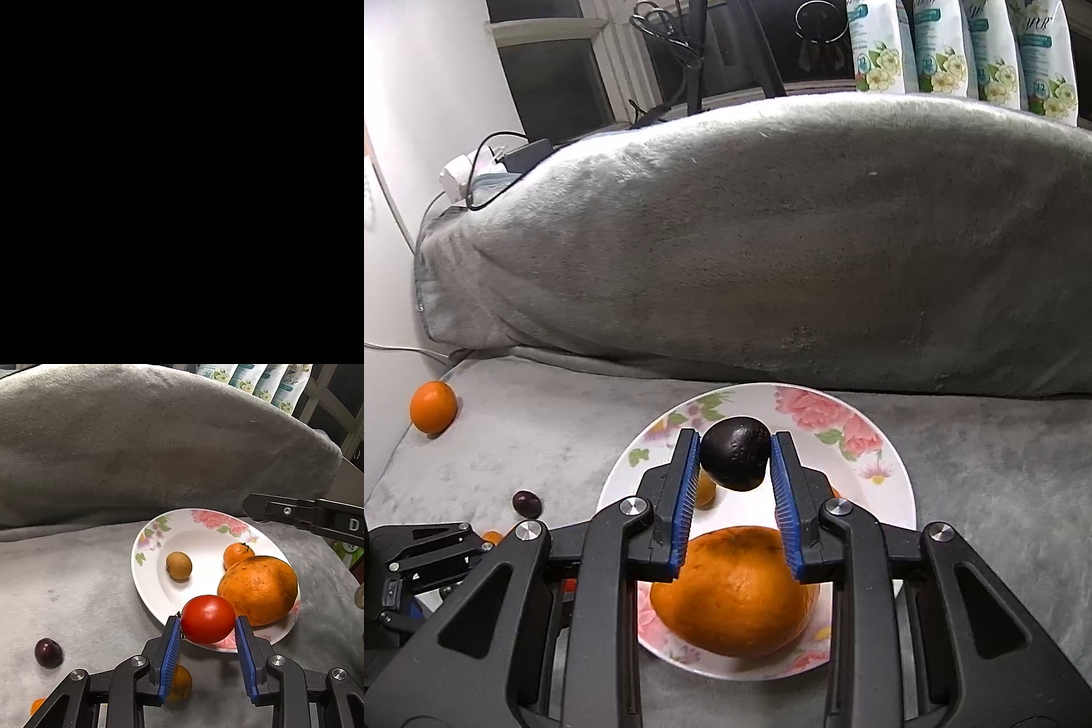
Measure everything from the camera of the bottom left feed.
Can you estimate how wide the tan longan at x=179, y=565 actually is? [inches] 1.0 inches
Please compute the straight-line distance between the tan longan at x=179, y=565 and the small orange fruit at x=180, y=683. [inches] 4.2 inches
Could you estimate how far the small tangerine at x=238, y=554 is from the camera? [inches] 8.7 inches
Please identify which of the small orange fruit at x=180, y=683 and the tan longan at x=179, y=565 is nearest the camera. the small orange fruit
which is deeper the red tomato at x=208, y=619 or the floral plate at x=152, y=566 the floral plate
I'd like to know the distance between the floral plate at x=152, y=566 and the dark plum at x=48, y=653. [inches] 4.7 inches
